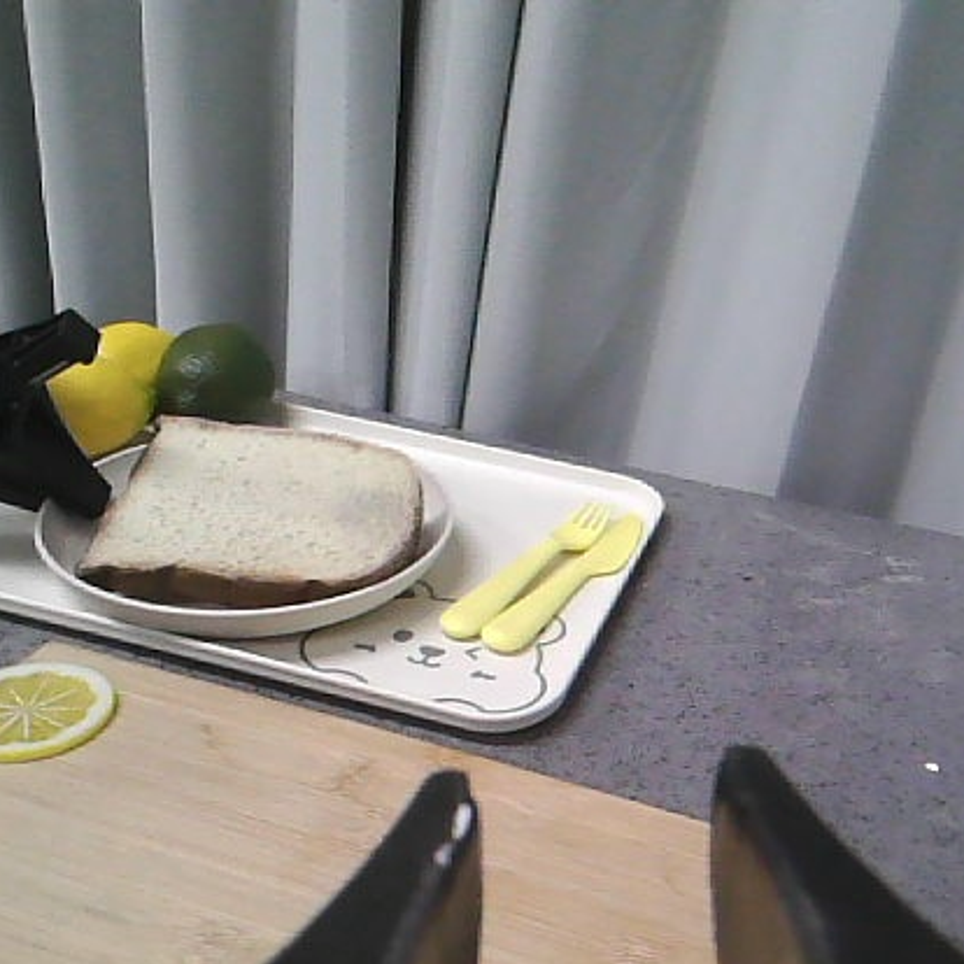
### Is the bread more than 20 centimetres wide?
no

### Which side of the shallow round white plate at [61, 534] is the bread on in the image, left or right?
right

